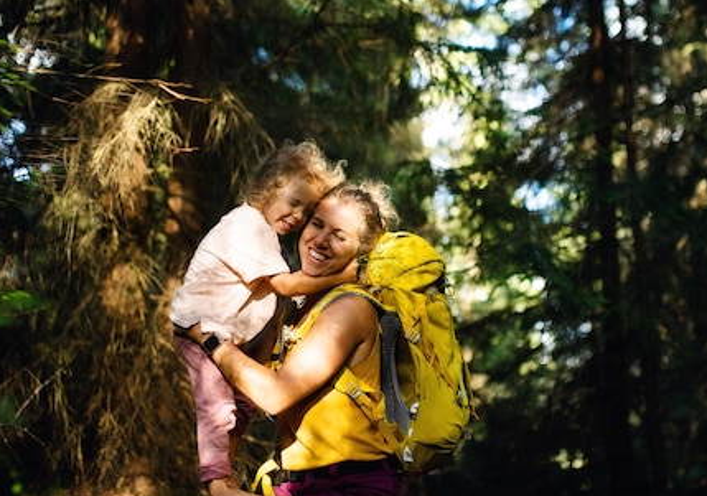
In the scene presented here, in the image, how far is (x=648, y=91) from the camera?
15732 millimetres

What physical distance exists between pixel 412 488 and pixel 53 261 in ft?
18.1

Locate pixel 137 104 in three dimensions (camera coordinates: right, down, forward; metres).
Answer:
(-1.80, -1.20, 6.89)

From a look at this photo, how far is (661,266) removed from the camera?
13.1 meters

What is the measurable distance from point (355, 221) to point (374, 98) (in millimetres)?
6486

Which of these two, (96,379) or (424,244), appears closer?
(424,244)

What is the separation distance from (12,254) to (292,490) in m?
4.62

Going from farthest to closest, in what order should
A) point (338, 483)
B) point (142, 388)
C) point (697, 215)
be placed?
point (697, 215)
point (142, 388)
point (338, 483)

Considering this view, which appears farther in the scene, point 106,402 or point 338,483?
point 106,402

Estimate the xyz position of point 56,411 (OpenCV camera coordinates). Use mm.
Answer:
(-2728, 1501, 7594)

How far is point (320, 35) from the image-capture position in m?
8.46

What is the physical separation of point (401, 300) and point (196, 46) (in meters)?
4.91

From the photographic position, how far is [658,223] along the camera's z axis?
1454cm

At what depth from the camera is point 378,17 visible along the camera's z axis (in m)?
8.75

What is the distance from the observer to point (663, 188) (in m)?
10.1

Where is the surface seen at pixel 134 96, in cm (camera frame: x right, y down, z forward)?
(-184, -128, 693)

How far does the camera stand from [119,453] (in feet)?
24.5

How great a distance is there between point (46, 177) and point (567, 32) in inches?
349

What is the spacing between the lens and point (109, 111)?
23.1 ft

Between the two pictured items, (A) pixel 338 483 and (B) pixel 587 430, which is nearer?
(A) pixel 338 483

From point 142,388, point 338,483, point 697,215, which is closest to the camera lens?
point 338,483

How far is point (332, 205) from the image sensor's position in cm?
439

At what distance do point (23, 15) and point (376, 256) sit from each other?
4918mm
